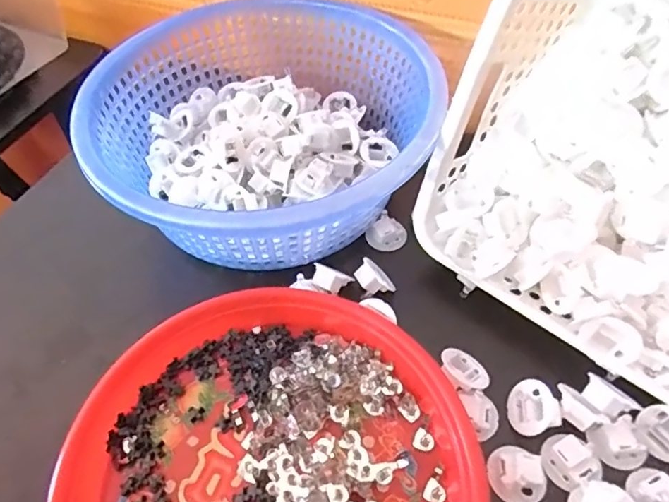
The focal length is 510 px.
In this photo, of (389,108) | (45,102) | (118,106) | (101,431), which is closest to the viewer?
(101,431)

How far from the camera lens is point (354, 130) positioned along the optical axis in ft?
1.467

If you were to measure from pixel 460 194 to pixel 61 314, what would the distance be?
314mm

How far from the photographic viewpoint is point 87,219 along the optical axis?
0.412 m

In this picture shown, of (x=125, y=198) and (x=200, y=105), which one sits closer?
(x=125, y=198)

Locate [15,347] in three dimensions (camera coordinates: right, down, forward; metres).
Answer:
(-0.237, 0.071, 0.367)

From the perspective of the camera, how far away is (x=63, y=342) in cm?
37.4

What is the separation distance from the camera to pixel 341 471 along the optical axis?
1.023 ft

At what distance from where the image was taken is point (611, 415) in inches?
12.87

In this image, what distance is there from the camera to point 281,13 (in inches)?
18.96

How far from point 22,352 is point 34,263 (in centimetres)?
7.6

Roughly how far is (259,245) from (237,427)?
0.121 metres

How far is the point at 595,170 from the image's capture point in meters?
0.365

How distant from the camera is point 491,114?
37.3cm

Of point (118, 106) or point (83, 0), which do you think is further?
point (83, 0)

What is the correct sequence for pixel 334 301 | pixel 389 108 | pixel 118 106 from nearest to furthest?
pixel 334 301
pixel 118 106
pixel 389 108

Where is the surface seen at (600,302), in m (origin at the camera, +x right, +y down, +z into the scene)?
(0.164, 0.031, 0.331)

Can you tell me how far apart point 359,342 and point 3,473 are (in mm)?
249

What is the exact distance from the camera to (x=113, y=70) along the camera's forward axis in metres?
0.416

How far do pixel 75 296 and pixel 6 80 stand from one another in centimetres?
31.3

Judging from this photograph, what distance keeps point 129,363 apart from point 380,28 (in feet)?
1.121

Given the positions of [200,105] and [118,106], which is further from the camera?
[200,105]

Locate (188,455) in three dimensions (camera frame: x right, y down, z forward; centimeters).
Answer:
(-9.3, 12.9, 32.2)
